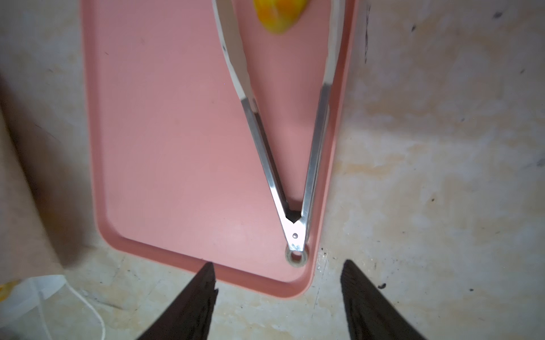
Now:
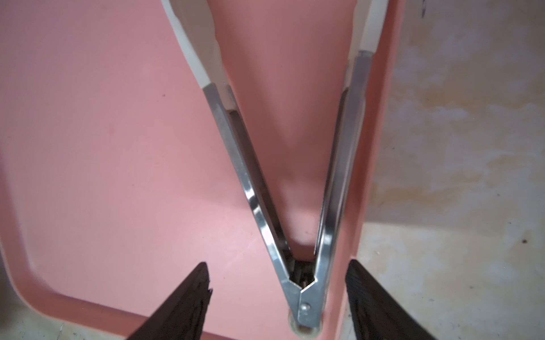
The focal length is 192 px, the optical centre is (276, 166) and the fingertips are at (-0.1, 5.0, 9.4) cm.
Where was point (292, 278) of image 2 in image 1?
[287, 217]
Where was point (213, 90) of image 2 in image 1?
[246, 101]
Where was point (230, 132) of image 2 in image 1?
[255, 125]
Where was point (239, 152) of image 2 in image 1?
[259, 136]
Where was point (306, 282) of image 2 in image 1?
[296, 219]
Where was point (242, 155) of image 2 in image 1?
[261, 138]
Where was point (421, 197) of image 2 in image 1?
[369, 170]
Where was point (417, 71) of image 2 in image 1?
[363, 93]
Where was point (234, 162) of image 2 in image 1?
[256, 143]
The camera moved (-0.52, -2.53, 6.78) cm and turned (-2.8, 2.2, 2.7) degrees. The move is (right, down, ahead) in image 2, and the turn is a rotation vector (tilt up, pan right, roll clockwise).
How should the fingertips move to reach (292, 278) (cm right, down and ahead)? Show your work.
In image 1: (287, 217)
Lens distortion: small
Without the rotation = (287, 217) rotated by (2.8, -2.2, -2.7) degrees = (282, 207)
Disparity in y = 207 − 278 = -71 px
Pixels from centre = 207 − 166 = 41 px
Depth = (focal length × move down − pixels from centre × move ahead) / disparity = (192 × (-2.53) − 41 × 6.78) / (-71) = (-485.76 − 277.98) / (-71) = -763.74 / (-71) = 10.8 cm
Right of the camera ≈ 0.9 cm
Down from the camera ≈ 6.0 cm
From the fingertips = (right, down, depth) − fingertips = (0.9, 6.0, 10.8) − (-0.1, 5.0, 9.4) = (1.0, 1.0, 1.4) cm
Between the fingers? maybe
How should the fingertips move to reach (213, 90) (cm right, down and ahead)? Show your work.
In image 1: (246, 101)
Lens distortion: small
Without the rotation = (246, 101) rotated by (2.8, -2.2, -2.7) degrees = (234, 92)
Disparity in x = 234 − 213 = 21 px
Pixels from centre = 234 − 276 = -42 px
Depth = (focal length × move right − pixels from centre × move ahead) / disparity = (192 × (-0.52) − (-42) × 6.78) / 21 = (-99.84 − (-284.76)) / 21 = 184.92 / 21 = 8.8 cm
Right of the camera ≈ -2.9 cm
Down from the camera ≈ -3.3 cm
From the fingertips = (right, down, depth) − fingertips = (-2.9, -3.3, 8.8) − (-0.1, 5.0, 9.4) = (-2.8, -8.3, -0.6) cm
Between the fingers? no
